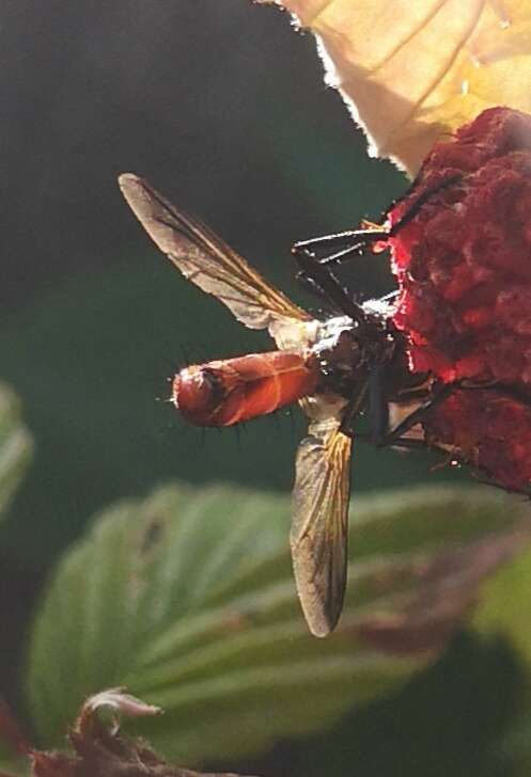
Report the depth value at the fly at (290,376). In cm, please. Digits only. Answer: 7.6
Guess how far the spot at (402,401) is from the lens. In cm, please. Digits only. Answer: 7.2
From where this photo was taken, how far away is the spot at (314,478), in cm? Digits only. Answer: 7.4
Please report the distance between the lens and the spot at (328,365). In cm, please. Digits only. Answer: 7.8
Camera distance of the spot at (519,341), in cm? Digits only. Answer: 6.0
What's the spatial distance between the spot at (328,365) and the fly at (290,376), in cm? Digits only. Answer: 0.2
